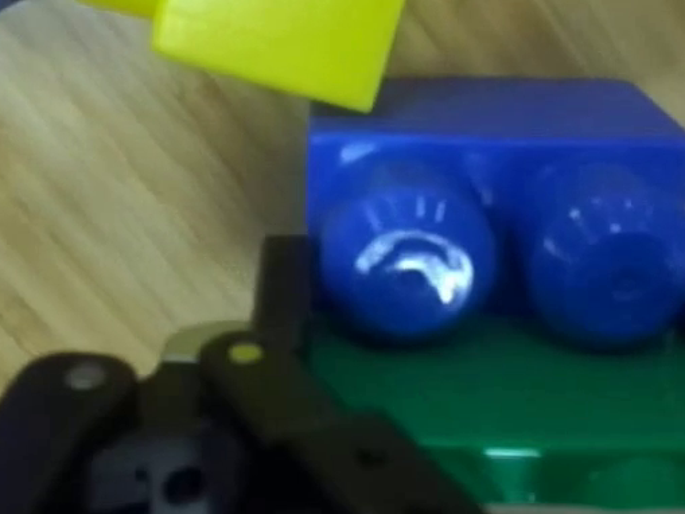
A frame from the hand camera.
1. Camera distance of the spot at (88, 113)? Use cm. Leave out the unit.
19.2
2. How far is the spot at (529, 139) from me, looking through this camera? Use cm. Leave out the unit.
14.9
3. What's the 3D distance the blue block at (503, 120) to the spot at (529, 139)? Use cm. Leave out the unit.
1.0
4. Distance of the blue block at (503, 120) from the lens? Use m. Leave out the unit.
0.158
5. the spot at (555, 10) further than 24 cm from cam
no
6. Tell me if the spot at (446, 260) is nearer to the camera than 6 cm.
no
